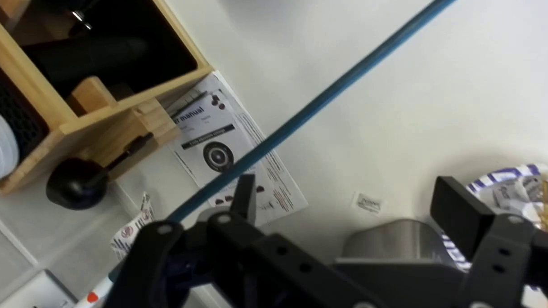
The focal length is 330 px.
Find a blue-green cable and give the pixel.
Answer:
(323, 99)

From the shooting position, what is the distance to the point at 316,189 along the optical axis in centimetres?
41.1

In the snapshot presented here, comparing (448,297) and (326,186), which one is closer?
(448,297)

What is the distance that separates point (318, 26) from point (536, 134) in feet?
0.75

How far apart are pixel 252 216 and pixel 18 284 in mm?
260

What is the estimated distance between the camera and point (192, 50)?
377mm

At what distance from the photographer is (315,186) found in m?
0.41

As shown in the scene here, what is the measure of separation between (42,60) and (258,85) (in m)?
0.20

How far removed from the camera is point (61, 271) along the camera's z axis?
311 millimetres

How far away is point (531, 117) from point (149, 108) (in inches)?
13.48

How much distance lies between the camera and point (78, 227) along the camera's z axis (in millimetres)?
343

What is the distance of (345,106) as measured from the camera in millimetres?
354

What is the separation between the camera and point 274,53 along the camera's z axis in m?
0.36

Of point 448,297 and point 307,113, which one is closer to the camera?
point 448,297

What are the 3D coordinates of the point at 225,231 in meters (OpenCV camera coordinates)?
(-0.016, 0.025, 0.107)

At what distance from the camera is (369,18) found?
310mm

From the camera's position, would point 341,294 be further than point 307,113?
No

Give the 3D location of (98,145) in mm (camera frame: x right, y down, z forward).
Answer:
(-154, -8, 293)
